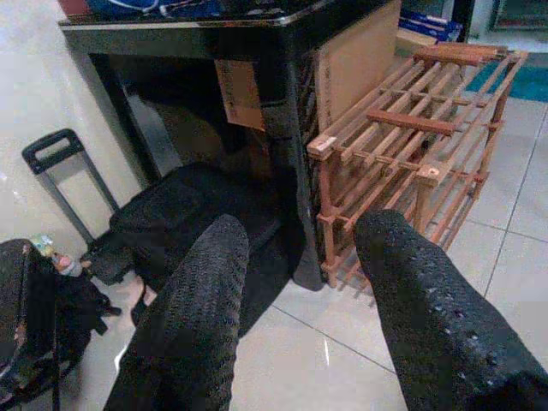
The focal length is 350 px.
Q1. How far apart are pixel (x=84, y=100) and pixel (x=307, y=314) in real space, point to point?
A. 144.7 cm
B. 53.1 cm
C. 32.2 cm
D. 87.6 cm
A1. D

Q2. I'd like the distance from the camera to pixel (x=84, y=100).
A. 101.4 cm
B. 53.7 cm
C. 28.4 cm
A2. A

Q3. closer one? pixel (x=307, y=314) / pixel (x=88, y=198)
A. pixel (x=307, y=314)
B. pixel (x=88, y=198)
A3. A

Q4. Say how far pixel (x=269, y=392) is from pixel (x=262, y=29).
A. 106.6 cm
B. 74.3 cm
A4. B

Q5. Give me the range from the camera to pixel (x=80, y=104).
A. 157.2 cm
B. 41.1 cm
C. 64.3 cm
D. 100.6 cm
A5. D

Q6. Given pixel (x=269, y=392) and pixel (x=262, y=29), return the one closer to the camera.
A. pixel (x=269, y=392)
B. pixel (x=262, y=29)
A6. B

